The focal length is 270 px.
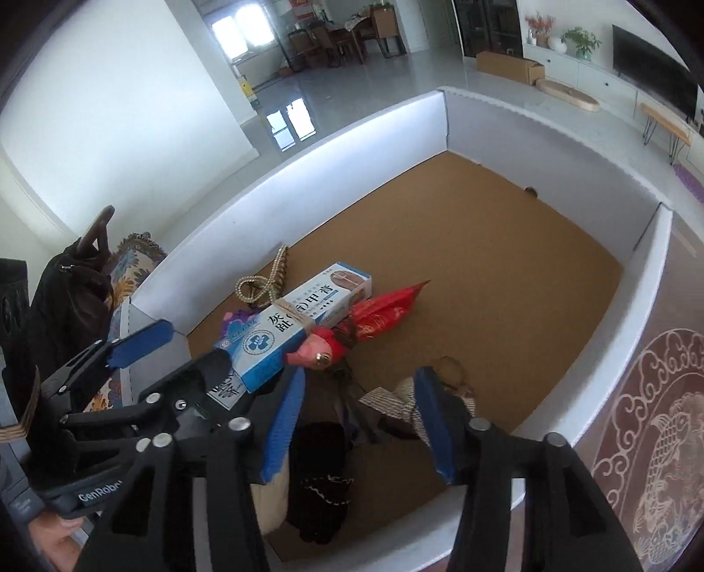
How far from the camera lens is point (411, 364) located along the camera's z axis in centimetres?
20.0

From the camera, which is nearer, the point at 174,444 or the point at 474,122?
the point at 174,444

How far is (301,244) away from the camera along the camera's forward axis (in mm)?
302

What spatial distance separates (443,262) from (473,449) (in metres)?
0.191

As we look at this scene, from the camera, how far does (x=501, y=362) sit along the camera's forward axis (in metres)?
0.178

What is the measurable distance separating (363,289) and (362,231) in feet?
0.312

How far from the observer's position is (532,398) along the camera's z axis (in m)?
0.157

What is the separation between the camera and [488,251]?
22.5cm

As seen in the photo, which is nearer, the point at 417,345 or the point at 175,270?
the point at 417,345

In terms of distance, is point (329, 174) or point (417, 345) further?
point (329, 174)

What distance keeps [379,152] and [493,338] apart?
0.238m

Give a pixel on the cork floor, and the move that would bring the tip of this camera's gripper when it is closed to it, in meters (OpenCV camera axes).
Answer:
(505, 246), offset (0.139, -0.090, 0.093)

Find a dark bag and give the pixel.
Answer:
[66,299]

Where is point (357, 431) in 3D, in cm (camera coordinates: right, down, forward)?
(0.2, 9.4, 18.4)

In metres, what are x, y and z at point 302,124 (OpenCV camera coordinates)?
(-0.433, -1.467, 1.846)

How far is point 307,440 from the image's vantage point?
0.180 m

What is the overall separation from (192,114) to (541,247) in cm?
194.2

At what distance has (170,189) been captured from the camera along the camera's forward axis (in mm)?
1464

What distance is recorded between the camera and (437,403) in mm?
87

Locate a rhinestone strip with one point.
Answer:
(395, 397)
